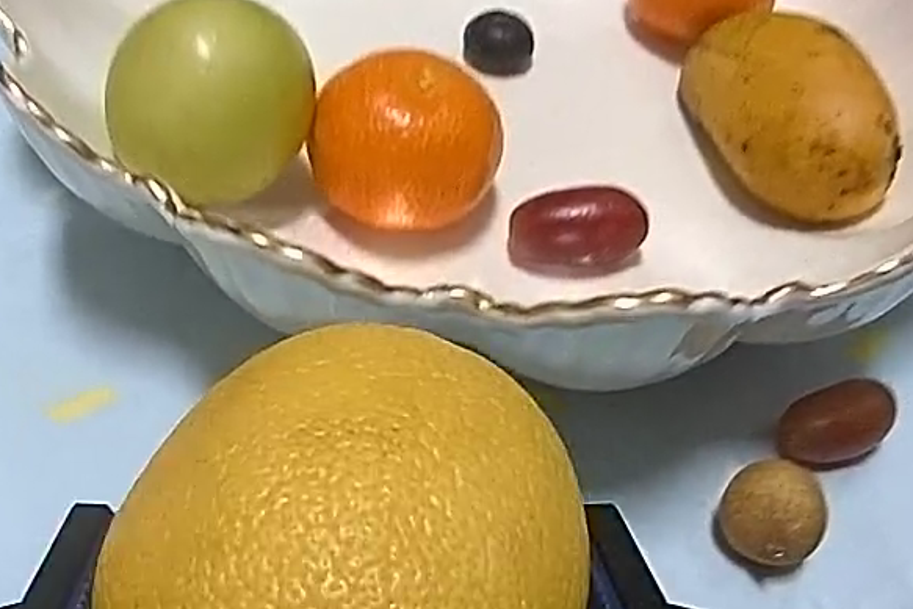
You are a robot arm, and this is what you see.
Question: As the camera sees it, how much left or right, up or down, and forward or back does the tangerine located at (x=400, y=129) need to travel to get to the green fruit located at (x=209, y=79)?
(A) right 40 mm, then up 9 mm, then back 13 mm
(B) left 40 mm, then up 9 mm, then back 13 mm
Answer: (B) left 40 mm, then up 9 mm, then back 13 mm

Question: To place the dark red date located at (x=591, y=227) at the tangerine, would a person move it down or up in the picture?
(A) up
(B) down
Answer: (A) up

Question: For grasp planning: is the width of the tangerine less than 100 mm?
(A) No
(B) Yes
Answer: (B) Yes

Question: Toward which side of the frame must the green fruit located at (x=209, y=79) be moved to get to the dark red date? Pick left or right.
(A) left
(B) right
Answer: (B) right

